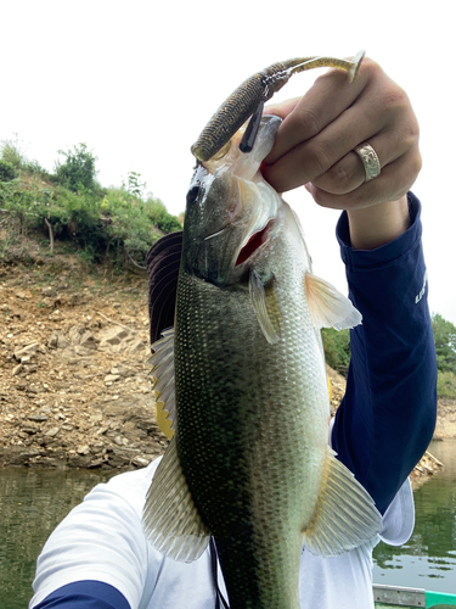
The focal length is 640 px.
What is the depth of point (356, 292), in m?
0.47
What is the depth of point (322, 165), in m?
0.39
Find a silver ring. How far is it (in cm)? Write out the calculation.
Location: (369, 160)
Endpoints: (361, 144), (376, 177)
Apparent span = sqrt((376 - 361)^2 + (177 - 144)^2) = 36 px
Actual span ≈ 2.2 cm
Distance = focal length * actual span / apparent span = 640 * 2.2 / 36 = 39.1 cm
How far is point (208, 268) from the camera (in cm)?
39.7
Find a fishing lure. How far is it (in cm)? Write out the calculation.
Location: (257, 100)
Endpoints: (191, 147), (364, 51)
Apparent span = sqrt((364 - 191)^2 + (147 - 51)^2) = 198 px
Actual span ≈ 11.1 cm
Distance = focal length * actual span / apparent span = 640 * 11.1 / 198 = 35.9 cm
